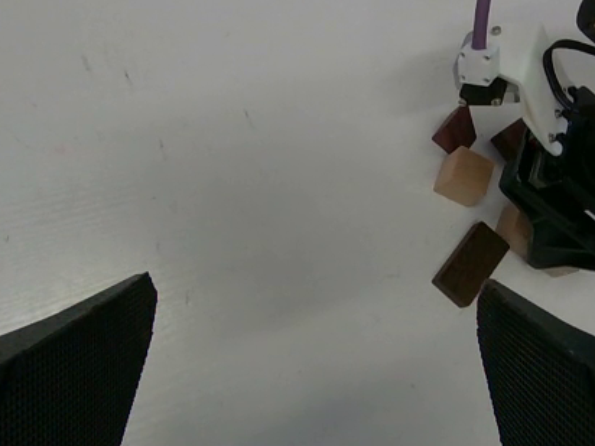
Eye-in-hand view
To land on the tan cube seen at (462,181), should the dark brown wood block seen at (483,248) move up or down on screen?

Up

Seen in this image, does the dark brown wood block seen at (483,248) lie right or left of the gripper?

Right

Based on the image, should the gripper go left or right to approach the tan cube seen at (462,181)?

Right

